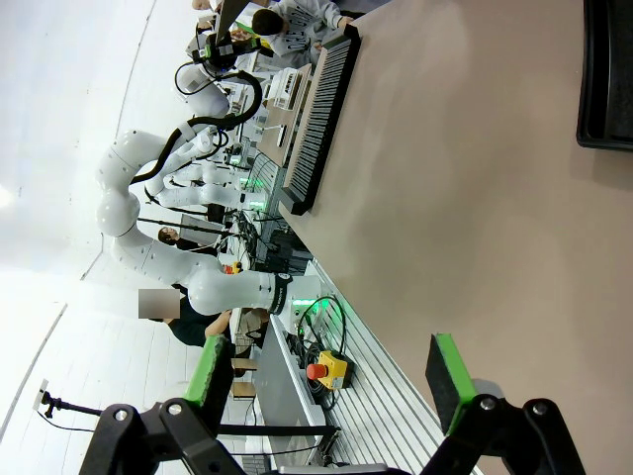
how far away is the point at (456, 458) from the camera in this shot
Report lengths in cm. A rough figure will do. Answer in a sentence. Seen from the camera, the point at (456, 458) lies at a depth of 8 cm.
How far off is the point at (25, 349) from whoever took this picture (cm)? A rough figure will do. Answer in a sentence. The point at (25, 349) has a depth from the camera of 253 cm.
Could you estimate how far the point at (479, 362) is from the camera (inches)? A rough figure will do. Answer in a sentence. Relative to the camera, the point at (479, 362) sits at a depth of 13 in.
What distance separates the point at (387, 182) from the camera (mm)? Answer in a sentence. In camera coordinates, the point at (387, 182) has a depth of 556 mm.
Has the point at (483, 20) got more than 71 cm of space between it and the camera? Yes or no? no
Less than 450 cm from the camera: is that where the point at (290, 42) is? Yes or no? yes
